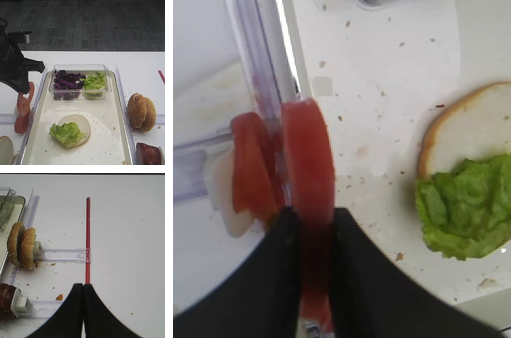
Operator: Is the tray located at x=375, y=133 less than 300 mm from the camera?
Robot: Yes
Operator: Between the spot at pixel x=271, y=80 and the tomato slice located at x=308, y=168, which is nearer the lens?
Robot: The tomato slice located at x=308, y=168
Operator: Where along the depth axis is the spot at pixel x=233, y=97, counting from the camera? Roughly is fine.
Robot: 208 mm
Operator: Depth-wise, how much farther is the spot at pixel x=473, y=86 than the spot at pixel x=331, y=234? Roughly is fine.
Robot: 133 mm
Operator: Is the distance from the camera to the spot at pixel x=189, y=311 greater than the distance to the spot at pixel x=199, y=261?
Robot: No
Operator: What's the camera depth reading for the spot at pixel x=276, y=37? Roughly is fine.
Robot: 201 mm
